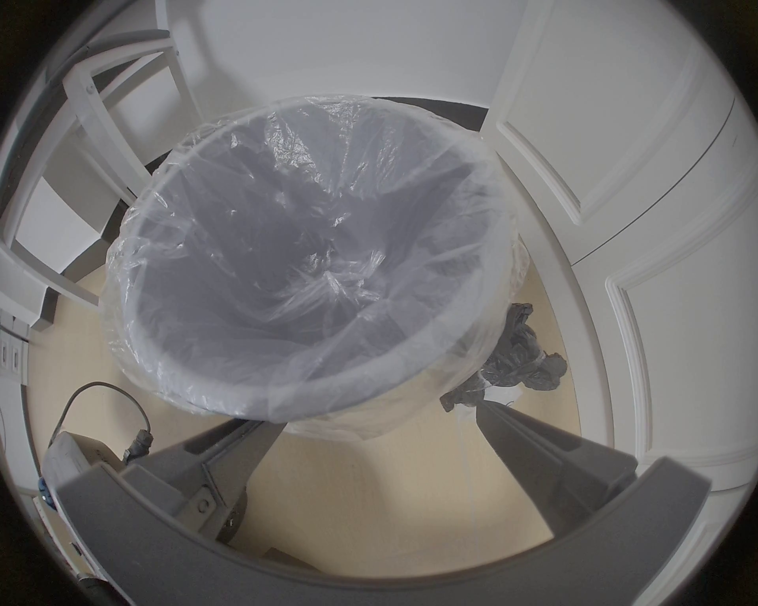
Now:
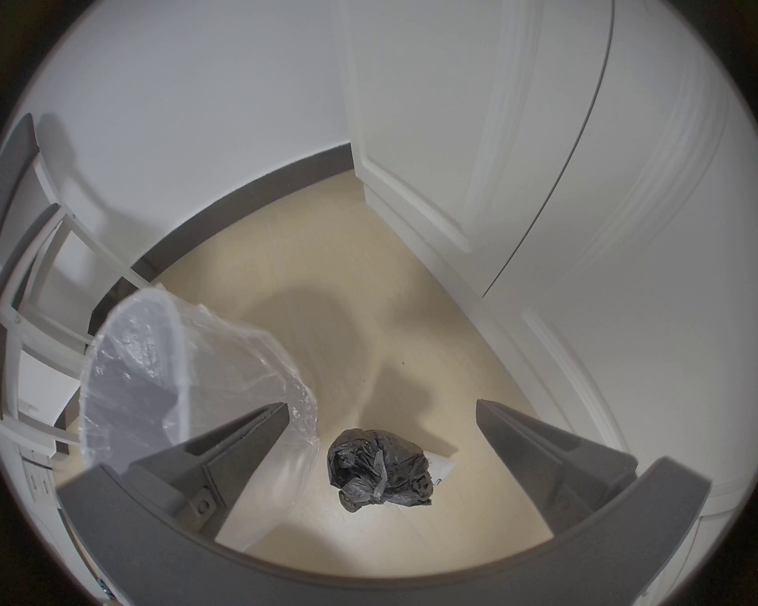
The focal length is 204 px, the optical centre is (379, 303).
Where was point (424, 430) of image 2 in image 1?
hidden
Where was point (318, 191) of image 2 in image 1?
hidden
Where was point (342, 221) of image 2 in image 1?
hidden
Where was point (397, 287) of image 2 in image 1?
hidden
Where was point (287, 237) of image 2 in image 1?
hidden
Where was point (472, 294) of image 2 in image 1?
[560, 262]
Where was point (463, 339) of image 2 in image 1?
[536, 298]
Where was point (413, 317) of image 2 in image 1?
hidden
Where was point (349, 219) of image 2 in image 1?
hidden
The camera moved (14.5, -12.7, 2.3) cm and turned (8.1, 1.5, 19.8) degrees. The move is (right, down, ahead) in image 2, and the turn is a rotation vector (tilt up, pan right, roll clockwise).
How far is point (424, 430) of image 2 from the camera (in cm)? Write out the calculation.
In image 1: hidden, so can't triangulate
Depth by eye ≈ 27.6 cm
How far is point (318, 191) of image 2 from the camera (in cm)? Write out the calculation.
In image 1: hidden, so can't triangulate
Depth by eye ≈ 56.7 cm
